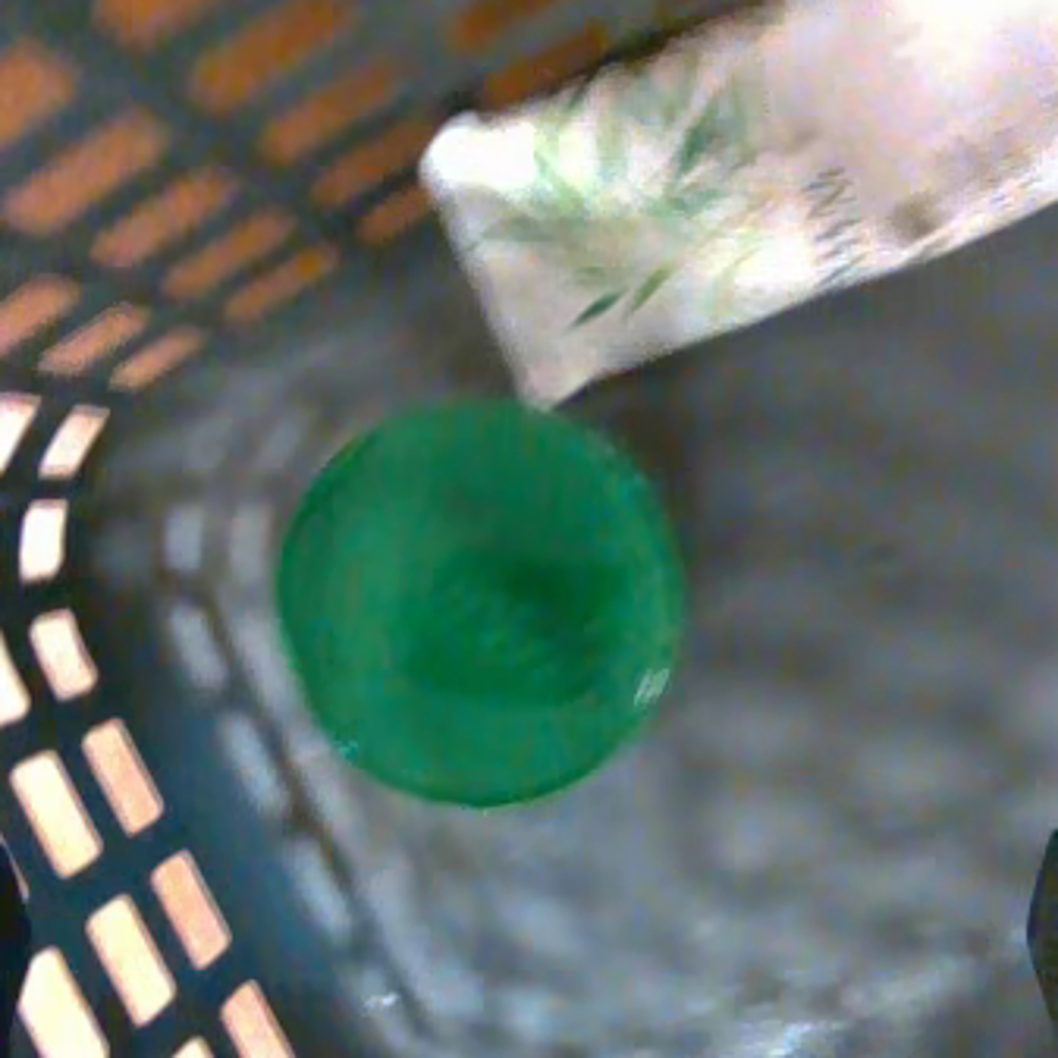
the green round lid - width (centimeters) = 6.3
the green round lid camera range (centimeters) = 16.1
